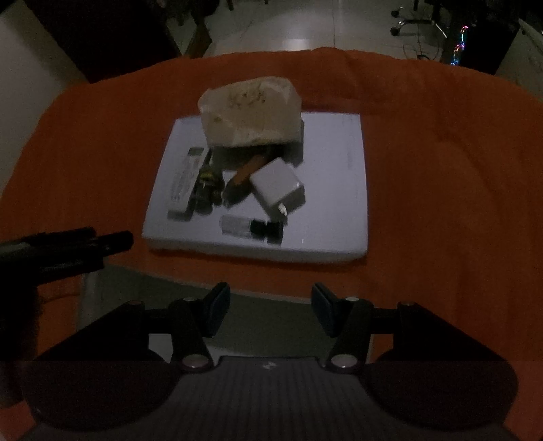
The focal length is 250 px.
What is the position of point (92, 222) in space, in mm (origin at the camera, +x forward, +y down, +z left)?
(500, -25, 455)

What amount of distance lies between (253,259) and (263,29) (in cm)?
175.5

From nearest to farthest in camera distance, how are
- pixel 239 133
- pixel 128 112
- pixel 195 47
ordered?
pixel 239 133, pixel 128 112, pixel 195 47

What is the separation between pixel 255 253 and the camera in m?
0.385

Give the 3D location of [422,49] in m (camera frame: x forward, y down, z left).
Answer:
(1.024, -1.126, -0.897)

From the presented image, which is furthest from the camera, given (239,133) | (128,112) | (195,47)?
(195,47)

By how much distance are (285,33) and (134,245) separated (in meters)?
1.608

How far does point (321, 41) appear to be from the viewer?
118.3 centimetres

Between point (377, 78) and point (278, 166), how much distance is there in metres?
0.353

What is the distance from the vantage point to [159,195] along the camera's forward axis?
42.3 cm

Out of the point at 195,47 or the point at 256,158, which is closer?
the point at 256,158

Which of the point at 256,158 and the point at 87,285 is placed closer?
the point at 87,285

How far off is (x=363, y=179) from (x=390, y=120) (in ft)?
0.566

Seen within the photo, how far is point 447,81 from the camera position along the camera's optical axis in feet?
1.378

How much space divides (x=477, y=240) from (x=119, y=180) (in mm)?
767

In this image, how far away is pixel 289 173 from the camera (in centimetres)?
36.6

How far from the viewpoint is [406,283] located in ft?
1.128

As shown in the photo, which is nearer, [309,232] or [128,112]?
[309,232]

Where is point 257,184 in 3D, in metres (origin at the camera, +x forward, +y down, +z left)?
(0.374, -0.073, 0.027)

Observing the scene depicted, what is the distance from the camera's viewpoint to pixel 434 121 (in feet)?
1.337

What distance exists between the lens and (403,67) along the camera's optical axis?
45.7 centimetres

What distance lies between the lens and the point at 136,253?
444 mm

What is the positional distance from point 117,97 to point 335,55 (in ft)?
2.291
